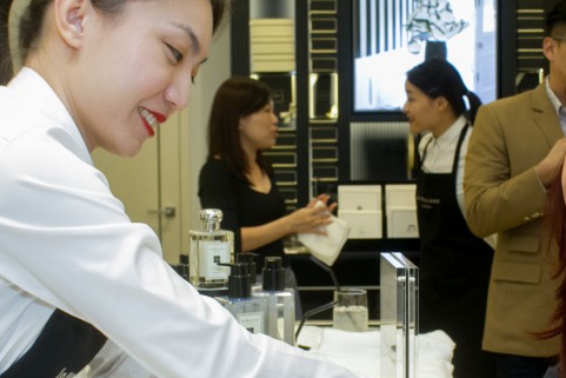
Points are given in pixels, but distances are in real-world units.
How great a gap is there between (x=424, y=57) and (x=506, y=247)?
9.69 ft

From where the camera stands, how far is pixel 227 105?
3.62m

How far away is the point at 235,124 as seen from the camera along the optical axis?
3.62 metres

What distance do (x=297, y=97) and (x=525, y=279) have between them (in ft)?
10.1

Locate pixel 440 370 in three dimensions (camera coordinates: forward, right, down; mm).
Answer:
(2455, 374, 430)

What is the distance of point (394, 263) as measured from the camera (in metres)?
2.12

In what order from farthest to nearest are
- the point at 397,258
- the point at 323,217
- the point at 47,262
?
the point at 323,217 → the point at 397,258 → the point at 47,262

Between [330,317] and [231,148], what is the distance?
1.22 m

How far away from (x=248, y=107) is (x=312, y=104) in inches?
90.8

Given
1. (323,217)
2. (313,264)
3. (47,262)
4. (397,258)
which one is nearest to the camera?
(47,262)

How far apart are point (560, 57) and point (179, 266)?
4.52ft

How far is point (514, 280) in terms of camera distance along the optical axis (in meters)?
3.00

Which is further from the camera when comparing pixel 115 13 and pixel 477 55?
pixel 477 55

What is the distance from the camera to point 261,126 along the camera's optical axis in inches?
143

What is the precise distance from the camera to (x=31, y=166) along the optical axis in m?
1.14

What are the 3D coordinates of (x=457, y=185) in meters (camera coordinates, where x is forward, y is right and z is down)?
(3.51, 0.59, -0.01)

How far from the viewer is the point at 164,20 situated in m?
1.32

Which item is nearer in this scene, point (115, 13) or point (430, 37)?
point (115, 13)

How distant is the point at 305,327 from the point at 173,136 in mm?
3347

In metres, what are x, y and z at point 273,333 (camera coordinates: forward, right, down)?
(2.25, -0.02, 0.31)

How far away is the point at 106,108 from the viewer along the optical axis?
1.32 meters

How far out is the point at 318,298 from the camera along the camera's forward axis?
17.5 feet

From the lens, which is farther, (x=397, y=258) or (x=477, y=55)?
(x=477, y=55)
